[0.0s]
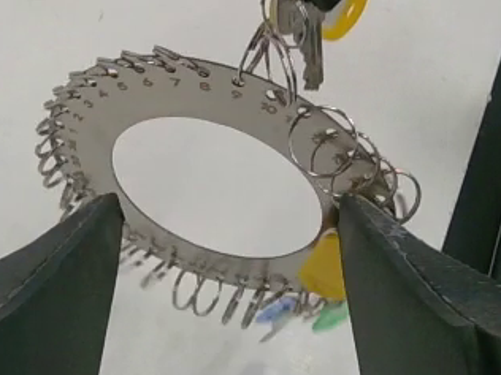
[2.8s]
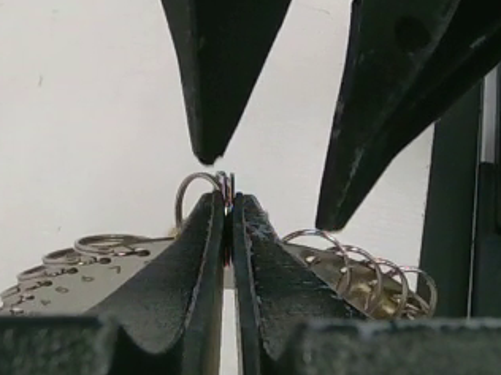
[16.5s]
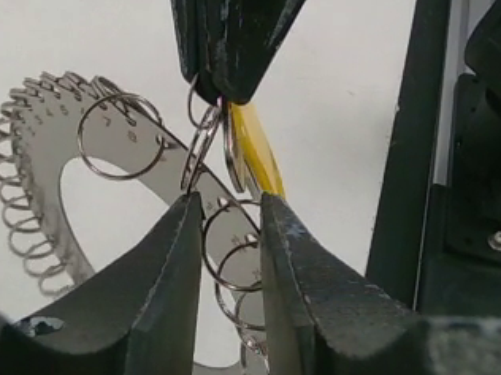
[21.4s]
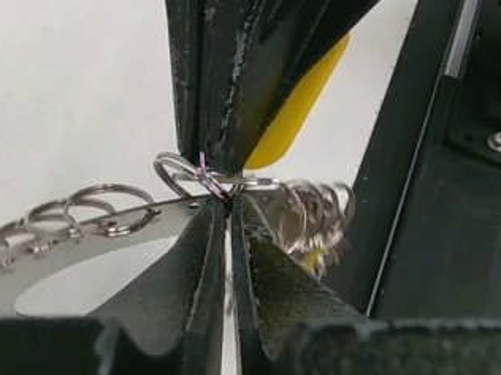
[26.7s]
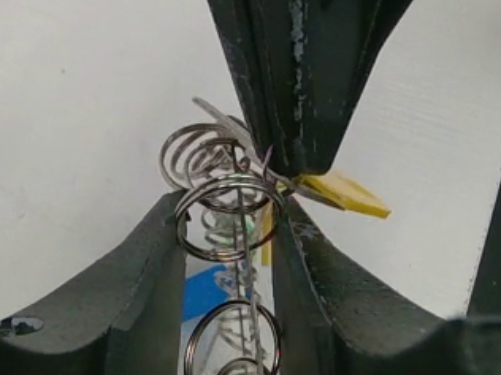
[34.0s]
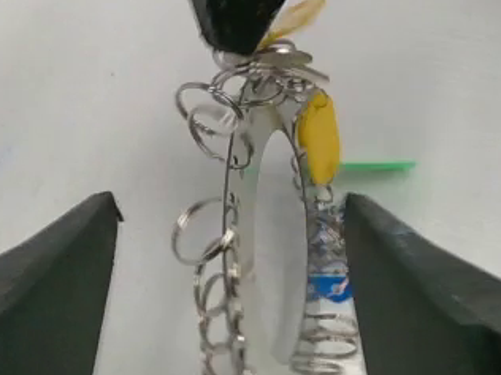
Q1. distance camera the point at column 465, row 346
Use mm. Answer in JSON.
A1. {"answer_mm": 73}

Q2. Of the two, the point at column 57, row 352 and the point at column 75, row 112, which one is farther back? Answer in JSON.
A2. {"answer": "point at column 75, row 112"}

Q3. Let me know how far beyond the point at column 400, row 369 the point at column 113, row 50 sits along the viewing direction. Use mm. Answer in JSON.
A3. {"answer_mm": 291}

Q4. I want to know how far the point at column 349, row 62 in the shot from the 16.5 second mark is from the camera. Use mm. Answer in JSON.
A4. {"answer_mm": 565}

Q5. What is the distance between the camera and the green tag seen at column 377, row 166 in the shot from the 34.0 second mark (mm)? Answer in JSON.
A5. {"answer_mm": 328}

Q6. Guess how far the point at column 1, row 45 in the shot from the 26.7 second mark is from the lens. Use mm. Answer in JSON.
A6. {"answer_mm": 386}

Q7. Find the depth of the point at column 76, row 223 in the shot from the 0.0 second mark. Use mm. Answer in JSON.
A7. {"answer_mm": 122}

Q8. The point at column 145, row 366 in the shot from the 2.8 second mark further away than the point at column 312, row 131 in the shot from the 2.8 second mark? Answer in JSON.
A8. {"answer": false}

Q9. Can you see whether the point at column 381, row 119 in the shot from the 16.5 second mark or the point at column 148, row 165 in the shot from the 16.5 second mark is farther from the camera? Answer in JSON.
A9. {"answer": "point at column 381, row 119 in the shot from the 16.5 second mark"}

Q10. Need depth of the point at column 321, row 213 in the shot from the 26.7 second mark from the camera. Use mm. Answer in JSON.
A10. {"answer_mm": 329}

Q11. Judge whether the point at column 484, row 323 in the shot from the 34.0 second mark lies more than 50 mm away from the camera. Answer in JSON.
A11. {"answer": true}

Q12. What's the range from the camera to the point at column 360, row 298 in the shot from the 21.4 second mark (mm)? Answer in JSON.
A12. {"answer_mm": 389}

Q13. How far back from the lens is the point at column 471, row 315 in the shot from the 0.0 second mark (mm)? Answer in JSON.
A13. {"answer_mm": 80}

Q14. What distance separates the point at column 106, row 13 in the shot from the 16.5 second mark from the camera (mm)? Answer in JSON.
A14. {"answer_mm": 577}

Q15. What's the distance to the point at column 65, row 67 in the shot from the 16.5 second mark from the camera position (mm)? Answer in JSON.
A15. {"answer_mm": 523}

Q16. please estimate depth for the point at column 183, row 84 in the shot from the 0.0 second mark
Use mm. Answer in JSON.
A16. {"answer_mm": 188}

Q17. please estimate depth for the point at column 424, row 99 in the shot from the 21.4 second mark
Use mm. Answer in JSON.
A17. {"answer_mm": 463}

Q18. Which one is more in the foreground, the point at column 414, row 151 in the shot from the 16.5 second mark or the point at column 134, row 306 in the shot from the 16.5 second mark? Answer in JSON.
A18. {"answer": "point at column 134, row 306 in the shot from the 16.5 second mark"}

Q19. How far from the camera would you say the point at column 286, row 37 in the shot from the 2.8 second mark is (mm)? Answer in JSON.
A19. {"answer_mm": 569}

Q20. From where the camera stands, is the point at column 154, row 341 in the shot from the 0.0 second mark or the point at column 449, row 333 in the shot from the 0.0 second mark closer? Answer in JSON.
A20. {"answer": "point at column 449, row 333 in the shot from the 0.0 second mark"}

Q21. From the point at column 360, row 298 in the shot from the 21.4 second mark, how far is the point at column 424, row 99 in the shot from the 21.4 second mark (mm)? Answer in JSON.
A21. {"answer_mm": 165}

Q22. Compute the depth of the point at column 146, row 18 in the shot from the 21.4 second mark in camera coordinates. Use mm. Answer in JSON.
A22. {"answer_mm": 440}

